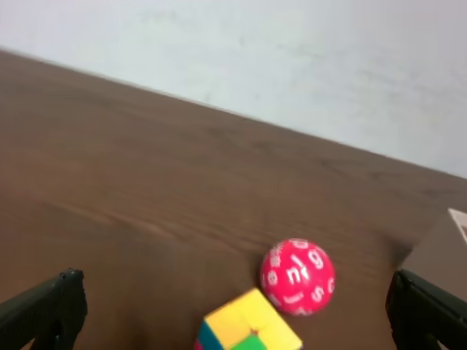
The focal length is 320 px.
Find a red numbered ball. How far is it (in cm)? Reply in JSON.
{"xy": [298, 272], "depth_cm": 25.0}
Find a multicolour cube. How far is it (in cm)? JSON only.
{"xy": [245, 326], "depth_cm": 20.8}
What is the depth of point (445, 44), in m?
0.518
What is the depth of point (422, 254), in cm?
31.6
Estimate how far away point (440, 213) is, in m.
0.501
